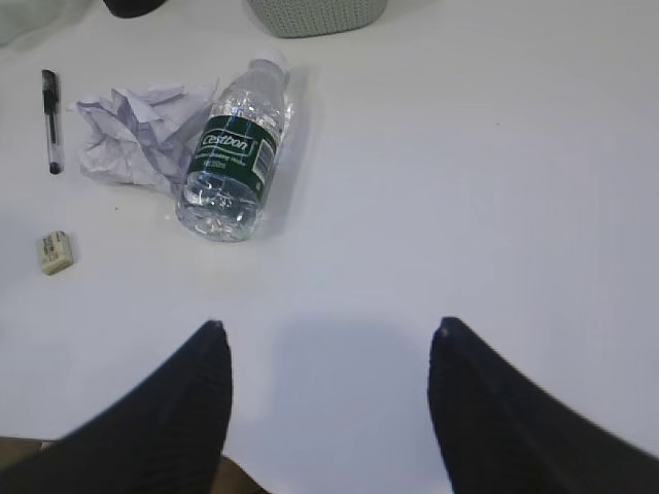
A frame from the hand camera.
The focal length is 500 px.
Determine whether the bottle at column 232, row 165 is wider than 11 centimetres. Return a boolean.
false
Give me the direct distance from the bottle at column 232, row 165 to the white waste paper at column 140, row 144. Answer in centimetres.
roughly 7.4 centimetres
Which has more distance from the camera: the bottle at column 232, row 165 or the white cap?
the white cap
